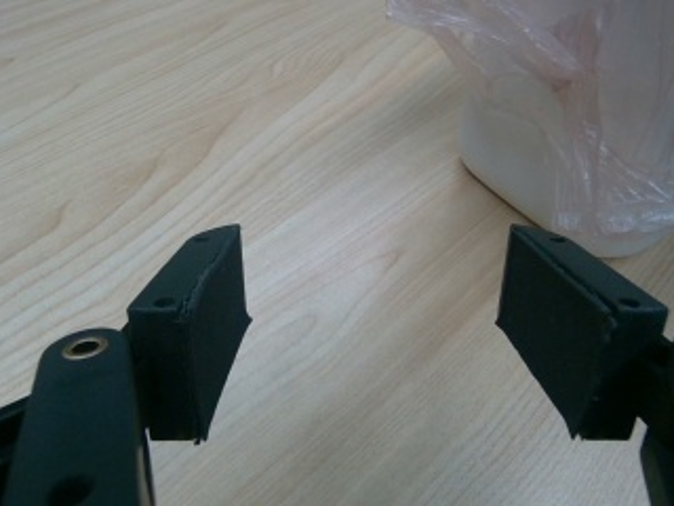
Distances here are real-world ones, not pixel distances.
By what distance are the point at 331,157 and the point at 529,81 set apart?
105 millimetres

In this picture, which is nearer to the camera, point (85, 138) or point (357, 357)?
point (357, 357)

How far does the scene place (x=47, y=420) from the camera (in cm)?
5.6

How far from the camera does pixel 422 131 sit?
25.3 cm

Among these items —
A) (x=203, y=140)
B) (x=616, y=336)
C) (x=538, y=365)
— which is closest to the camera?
(x=616, y=336)

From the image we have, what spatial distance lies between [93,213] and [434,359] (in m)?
0.172

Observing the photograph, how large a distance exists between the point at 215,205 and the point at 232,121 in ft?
0.216

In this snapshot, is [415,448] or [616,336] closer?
[616,336]

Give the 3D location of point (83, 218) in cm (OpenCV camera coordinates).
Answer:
(-12.2, -1.7, 21.8)

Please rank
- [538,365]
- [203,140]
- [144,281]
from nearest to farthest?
[538,365], [144,281], [203,140]

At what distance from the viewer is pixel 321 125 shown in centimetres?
25.8

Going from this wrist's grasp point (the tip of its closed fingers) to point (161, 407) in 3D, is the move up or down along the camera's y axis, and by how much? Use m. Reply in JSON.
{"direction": "down", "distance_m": 0.024}

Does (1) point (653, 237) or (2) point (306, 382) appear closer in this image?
(2) point (306, 382)

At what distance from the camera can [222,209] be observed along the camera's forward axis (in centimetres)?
22.0

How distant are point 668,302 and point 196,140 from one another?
0.781 feet

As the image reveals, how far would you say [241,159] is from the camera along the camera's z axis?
24.1 centimetres

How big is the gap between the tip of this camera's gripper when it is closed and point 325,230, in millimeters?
102

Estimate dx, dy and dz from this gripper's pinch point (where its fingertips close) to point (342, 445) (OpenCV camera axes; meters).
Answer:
(-0.009, 0.063, 0.042)

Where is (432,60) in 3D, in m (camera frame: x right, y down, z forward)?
(0.063, -0.127, 0.299)

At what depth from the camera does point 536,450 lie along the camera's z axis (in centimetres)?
15.2

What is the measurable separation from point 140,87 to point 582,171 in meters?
0.254

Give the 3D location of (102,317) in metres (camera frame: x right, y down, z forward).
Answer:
(-0.096, 0.026, 0.185)

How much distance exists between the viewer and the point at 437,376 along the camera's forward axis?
168 mm

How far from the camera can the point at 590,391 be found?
0.252 ft

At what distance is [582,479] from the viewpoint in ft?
0.480

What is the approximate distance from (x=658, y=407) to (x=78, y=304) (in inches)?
7.74

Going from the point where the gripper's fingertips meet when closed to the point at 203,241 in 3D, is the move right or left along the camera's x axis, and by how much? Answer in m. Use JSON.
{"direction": "left", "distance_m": 0.039}
